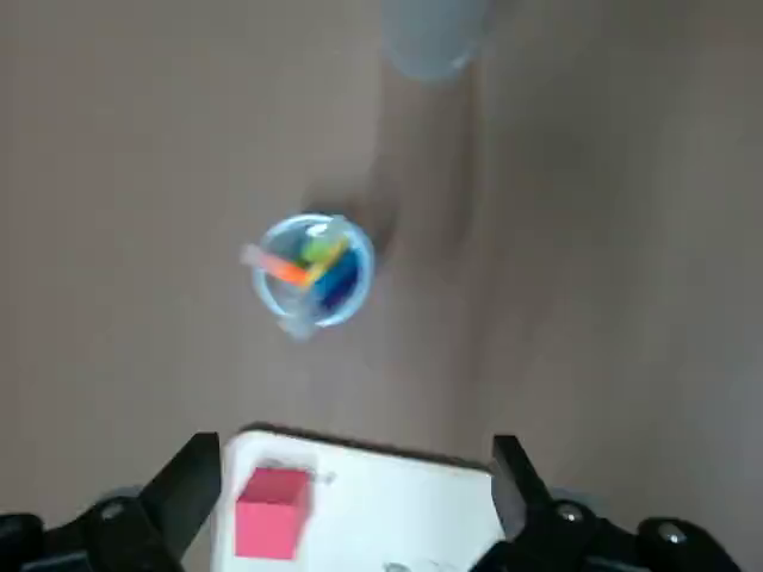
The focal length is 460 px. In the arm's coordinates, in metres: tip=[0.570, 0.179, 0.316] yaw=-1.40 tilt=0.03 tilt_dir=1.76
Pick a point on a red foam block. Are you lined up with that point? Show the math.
Red foam block: pixel (274, 501)
Going straight down, the gripper lands at: (391, 304)
Error right in the picture ~ -0.111 m
Error up in the picture ~ -0.185 m
Picture right, in the arm's axes = (cos(yaw), sin(yaw)) = (cos(-1.40), sin(-1.40)) = (0.170, -0.985)
Picture up, in the arm's axes = (-sin(yaw), cos(yaw)) = (0.985, 0.170)
Move = error right * picture right + error up * picture up = -0.111 * (0.170, -0.985) + (-0.185) * (0.985, 0.170) = (-0.201, 0.078) m
New position = tip + move = (0.570, 0.179) + (-0.201, 0.078) = (0.369, 0.257) m
Length of the move = sqrt((-0.201)**2 + 0.078**2) = 0.216 m
Lined up (within 0.02 m)? 0.216 >= 0.02, so no
